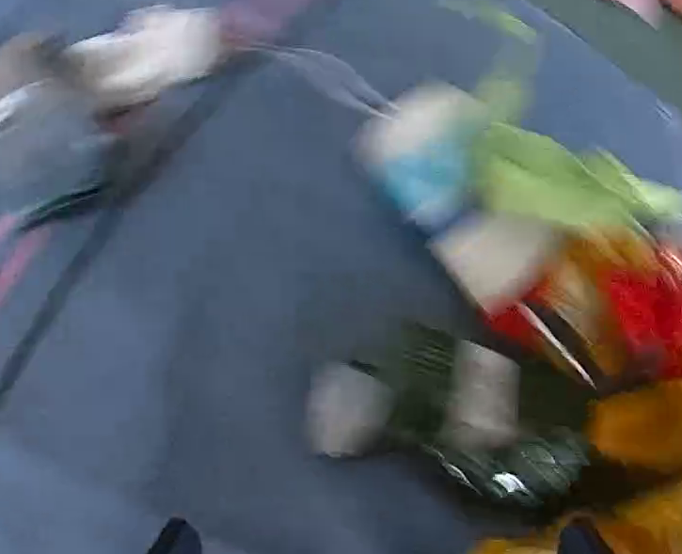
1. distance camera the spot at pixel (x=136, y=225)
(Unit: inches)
About 8.0 in.
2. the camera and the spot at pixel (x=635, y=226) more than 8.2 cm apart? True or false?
True.
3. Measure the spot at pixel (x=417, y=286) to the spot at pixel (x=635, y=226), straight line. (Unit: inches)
About 3.5 in.
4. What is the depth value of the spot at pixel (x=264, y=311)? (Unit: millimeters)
About 199 mm.
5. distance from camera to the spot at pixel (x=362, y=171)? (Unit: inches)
About 10.1 in.
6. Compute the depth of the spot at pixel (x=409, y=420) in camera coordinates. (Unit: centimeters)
About 14.2 cm.
